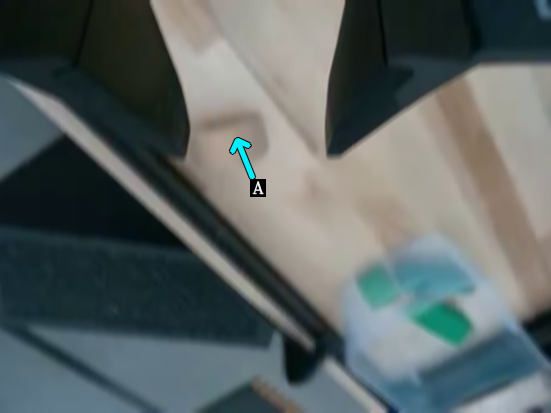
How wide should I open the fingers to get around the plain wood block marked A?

About 0.055 m, judging by the image.

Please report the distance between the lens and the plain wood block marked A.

The camera is 0.292 m from the plain wood block marked A.

